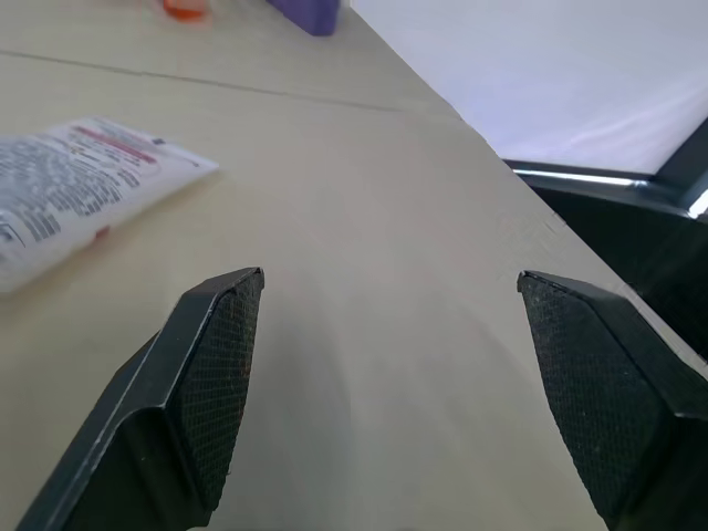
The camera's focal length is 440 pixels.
| estimated depth of the tube at x=76, y=183 (inches) | 6 |
| estimated depth of the surface at x=533, y=235 (inches) | 10 |
| estimated depth of the surface at x=559, y=311 (inches) | 3 |
| estimated depth of the surface at x=217, y=395 (inches) | 3 |
| estimated depth of the surface at x=422, y=353 (inches) | 6 |
| estimated depth of the surface at x=346, y=330 (inches) | 6 |
| more distant of the surface at x=239, y=320 / the surface at x=72, y=261 | surface at x=72, y=261 |
| dist the tube at x=76, y=183 to the surface at x=217, y=395 (inches) | 4 |
